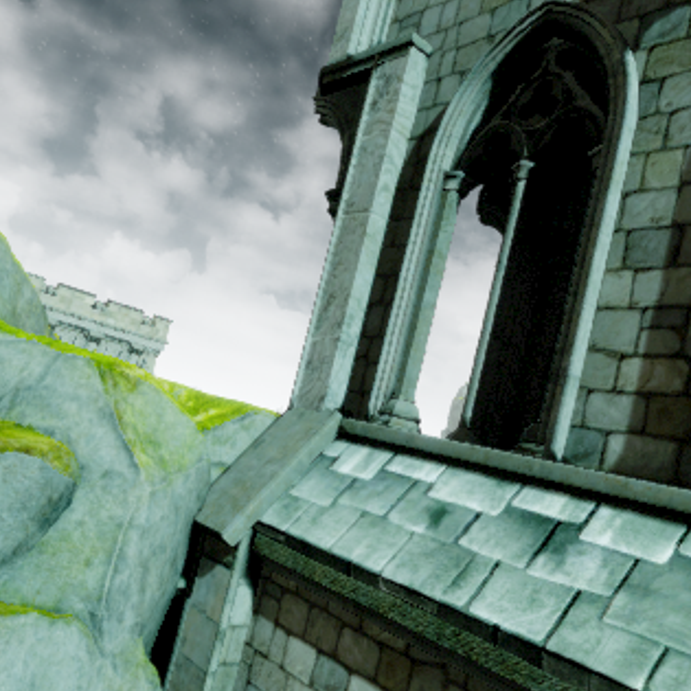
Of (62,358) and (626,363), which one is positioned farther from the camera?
(62,358)

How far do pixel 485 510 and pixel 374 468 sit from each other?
1.36 metres

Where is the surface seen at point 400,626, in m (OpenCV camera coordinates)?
(0.41, 2.23, 5.51)

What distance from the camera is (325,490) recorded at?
6.84 meters

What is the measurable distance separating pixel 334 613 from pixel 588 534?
232 cm

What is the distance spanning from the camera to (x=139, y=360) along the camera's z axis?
4705 centimetres

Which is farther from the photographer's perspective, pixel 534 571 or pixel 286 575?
pixel 286 575

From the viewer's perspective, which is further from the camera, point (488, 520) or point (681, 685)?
point (488, 520)

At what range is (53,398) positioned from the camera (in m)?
6.11

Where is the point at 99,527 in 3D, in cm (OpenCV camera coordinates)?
(-214, 158, 581)

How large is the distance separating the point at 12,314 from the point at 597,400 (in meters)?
5.74

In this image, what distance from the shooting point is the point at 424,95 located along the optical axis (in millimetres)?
8313

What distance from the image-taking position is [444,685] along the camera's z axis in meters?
5.26

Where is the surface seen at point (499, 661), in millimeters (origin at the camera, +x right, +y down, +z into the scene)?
(1016, 2155, 4799)

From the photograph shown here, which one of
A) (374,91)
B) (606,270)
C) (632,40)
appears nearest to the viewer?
(606,270)

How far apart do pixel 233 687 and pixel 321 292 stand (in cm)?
434

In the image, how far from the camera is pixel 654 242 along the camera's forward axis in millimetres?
5896

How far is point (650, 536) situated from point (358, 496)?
251 cm

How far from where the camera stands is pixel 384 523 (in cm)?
613

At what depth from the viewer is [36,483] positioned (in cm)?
538

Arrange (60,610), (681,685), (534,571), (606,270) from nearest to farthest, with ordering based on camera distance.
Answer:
(681,685)
(534,571)
(60,610)
(606,270)

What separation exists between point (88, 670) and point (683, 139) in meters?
6.43

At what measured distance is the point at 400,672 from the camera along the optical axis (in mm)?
5535
